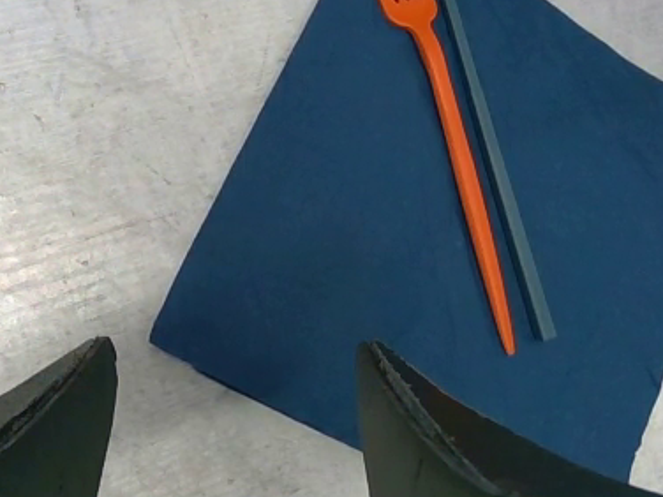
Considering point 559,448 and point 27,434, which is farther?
point 559,448

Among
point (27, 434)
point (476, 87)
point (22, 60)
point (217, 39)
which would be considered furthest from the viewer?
point (476, 87)

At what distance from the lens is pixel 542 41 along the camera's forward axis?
29.8 cm

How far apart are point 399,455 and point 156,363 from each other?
145mm

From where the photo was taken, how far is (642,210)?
0.308 metres

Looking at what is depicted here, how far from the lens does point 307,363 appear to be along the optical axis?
249mm

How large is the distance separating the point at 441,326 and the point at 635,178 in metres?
0.112

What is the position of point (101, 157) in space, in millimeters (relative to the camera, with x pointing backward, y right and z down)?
(-232, -79, -31)

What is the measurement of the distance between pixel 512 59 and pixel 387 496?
0.221 m

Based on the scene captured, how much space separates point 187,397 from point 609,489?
0.180 m

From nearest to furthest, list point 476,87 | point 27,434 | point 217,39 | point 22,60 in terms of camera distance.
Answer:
point 27,434 < point 22,60 < point 217,39 < point 476,87

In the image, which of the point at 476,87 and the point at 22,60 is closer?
the point at 22,60

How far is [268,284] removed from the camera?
0.247 metres

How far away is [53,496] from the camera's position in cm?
10.0

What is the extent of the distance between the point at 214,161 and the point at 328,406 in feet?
0.319

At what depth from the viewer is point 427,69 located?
0.900ft

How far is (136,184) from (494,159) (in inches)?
5.44

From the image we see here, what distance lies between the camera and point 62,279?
0.224m

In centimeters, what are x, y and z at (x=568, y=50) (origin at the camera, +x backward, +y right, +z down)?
(-30.3, 9.8, -8.3)

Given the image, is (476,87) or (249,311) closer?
(249,311)

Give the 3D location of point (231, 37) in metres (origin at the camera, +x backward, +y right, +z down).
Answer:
(-0.253, -0.037, -0.077)

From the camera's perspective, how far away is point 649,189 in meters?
0.310

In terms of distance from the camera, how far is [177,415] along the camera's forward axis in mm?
233
